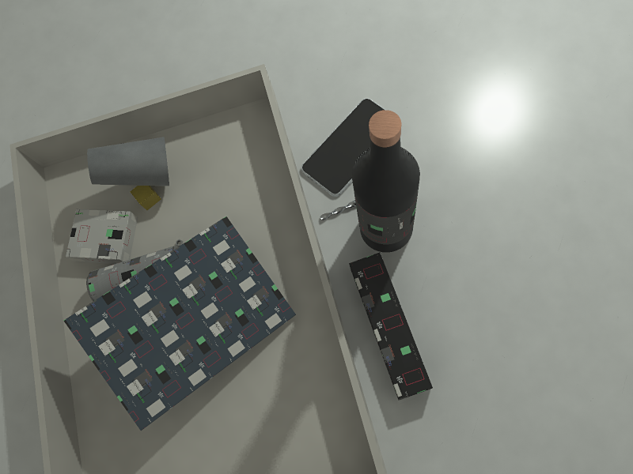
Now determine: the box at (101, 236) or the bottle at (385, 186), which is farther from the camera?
the box
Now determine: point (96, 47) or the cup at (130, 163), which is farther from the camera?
point (96, 47)
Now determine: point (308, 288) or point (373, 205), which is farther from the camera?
point (308, 288)
